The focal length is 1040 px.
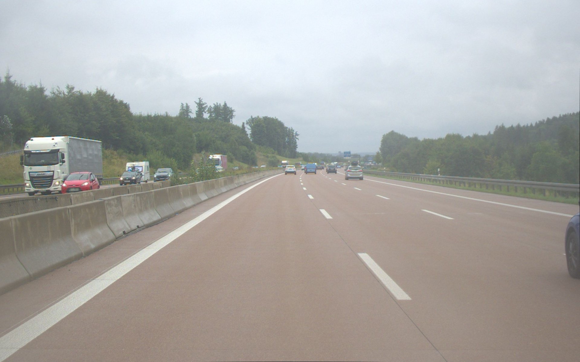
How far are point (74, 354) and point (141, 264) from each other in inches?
289

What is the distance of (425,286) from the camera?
12935mm

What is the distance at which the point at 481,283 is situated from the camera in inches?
521

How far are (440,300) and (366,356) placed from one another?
141 inches

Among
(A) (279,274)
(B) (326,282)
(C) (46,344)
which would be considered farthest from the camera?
(A) (279,274)

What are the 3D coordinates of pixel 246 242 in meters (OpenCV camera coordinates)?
(-0.79, 1.23, 19.57)

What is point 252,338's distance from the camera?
893cm

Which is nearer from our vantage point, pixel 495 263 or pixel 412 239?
pixel 495 263

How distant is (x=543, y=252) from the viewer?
18.0m

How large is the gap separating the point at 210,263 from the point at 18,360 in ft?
25.6

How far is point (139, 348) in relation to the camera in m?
8.39

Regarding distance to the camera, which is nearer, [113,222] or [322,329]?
[322,329]

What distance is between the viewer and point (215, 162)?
5781 cm

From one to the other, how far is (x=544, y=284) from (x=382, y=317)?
12.2 ft

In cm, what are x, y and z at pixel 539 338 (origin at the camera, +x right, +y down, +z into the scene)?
(219, 140, 902)

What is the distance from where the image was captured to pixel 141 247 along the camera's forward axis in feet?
60.4

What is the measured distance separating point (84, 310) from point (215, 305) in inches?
54.1

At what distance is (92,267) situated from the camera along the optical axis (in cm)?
1489

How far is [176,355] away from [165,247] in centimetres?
1034

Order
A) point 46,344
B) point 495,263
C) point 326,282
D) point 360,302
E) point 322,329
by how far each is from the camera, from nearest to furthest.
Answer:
point 46,344, point 322,329, point 360,302, point 326,282, point 495,263

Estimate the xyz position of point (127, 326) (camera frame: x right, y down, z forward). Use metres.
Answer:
(-1.49, 1.38, 9.62)

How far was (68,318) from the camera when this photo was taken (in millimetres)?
10094

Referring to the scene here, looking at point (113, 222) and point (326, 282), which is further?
point (113, 222)
